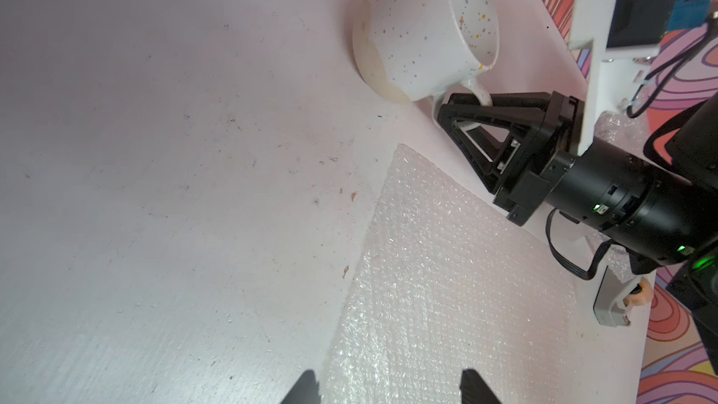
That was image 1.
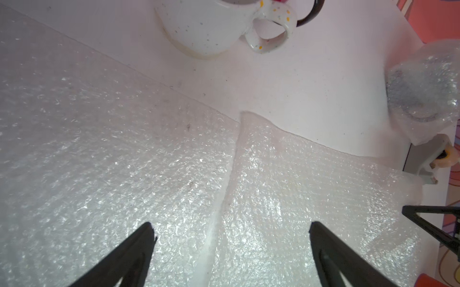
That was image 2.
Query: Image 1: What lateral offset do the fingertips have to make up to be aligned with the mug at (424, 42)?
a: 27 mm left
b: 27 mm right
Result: b
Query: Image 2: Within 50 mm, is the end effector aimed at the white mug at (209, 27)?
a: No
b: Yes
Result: a
